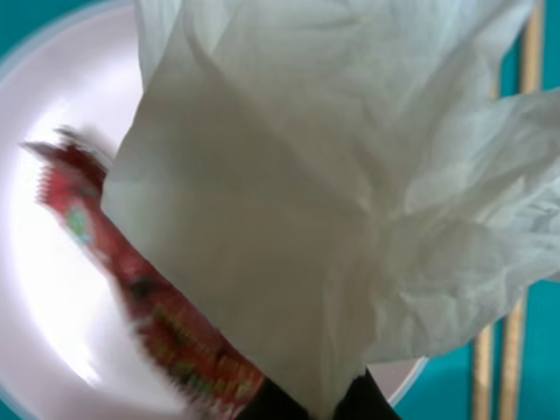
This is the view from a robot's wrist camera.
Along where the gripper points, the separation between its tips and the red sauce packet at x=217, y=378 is 3.1 cm.
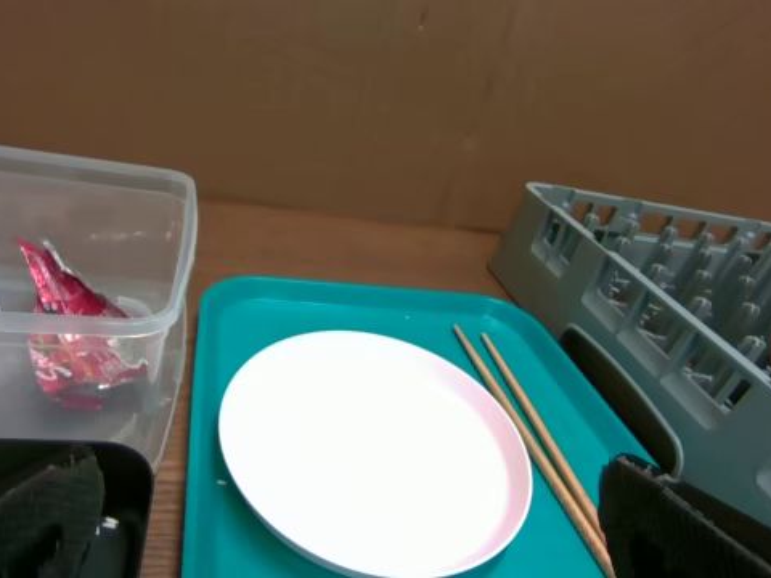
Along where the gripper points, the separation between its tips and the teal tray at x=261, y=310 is 30.2 cm.
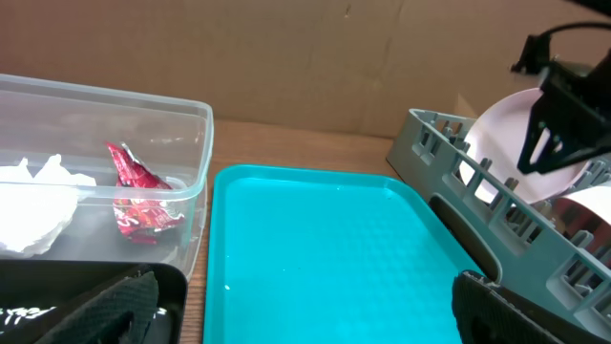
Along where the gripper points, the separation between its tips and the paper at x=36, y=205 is 10.7 cm.
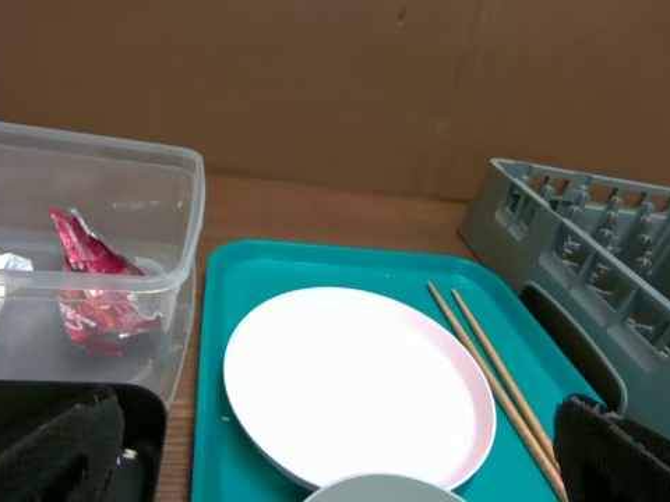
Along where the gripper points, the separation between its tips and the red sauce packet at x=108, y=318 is 11.6 cm.
